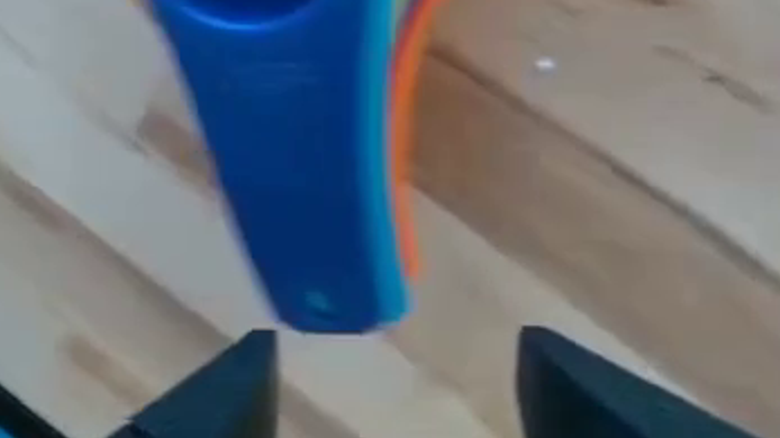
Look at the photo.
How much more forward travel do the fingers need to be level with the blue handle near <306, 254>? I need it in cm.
It's 6.1cm.
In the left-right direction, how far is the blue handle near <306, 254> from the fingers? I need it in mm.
Close to 18mm left.
